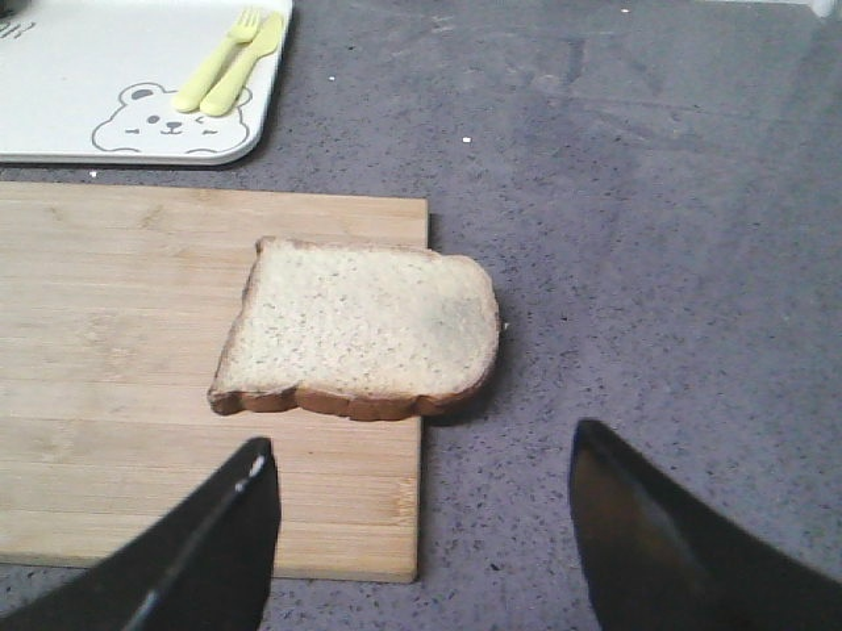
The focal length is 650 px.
Quick question: if the gripper goes left, does it move toward the wooden board @ (124, 276)? Write 1 for yes and 0 for no.
Answer: 1
In the camera's frame, what displacement brings the bread @ (366, 331) to where the wooden board @ (124, 276) is? Give left/right, up/down and forward/back.
Answer: Left 14.3 centimetres, up 3.0 centimetres, forward 4.3 centimetres.
